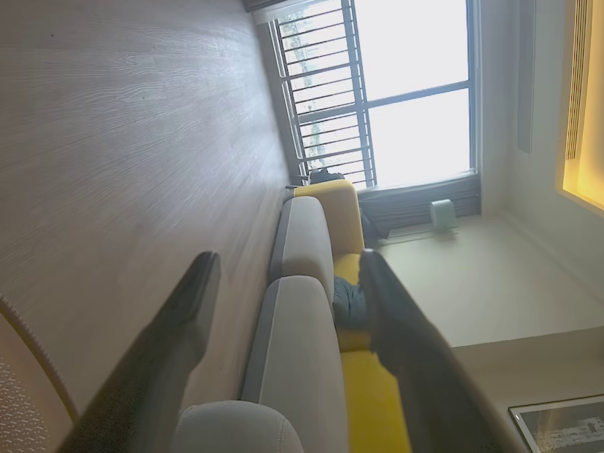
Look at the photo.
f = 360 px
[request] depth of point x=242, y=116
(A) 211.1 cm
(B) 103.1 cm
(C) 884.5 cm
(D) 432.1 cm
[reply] (A)
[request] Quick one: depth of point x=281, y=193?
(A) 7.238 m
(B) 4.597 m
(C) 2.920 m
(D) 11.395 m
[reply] (C)
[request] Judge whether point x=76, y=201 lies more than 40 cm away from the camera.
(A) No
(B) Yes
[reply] (B)
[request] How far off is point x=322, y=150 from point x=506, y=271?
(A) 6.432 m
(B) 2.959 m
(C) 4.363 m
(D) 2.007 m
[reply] (D)
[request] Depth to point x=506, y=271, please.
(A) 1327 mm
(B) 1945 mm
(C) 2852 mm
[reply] (C)
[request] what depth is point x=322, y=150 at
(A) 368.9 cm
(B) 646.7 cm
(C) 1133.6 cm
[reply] (A)
